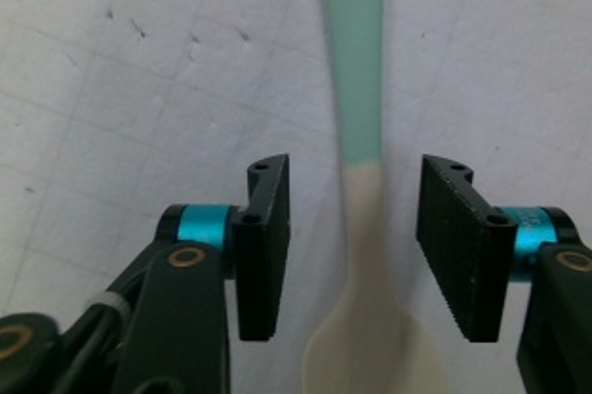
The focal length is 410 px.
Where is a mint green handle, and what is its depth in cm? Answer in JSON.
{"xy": [351, 4], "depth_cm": 12.0}
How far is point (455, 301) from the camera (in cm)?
8.1
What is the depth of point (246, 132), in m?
0.12
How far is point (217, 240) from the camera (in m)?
0.07
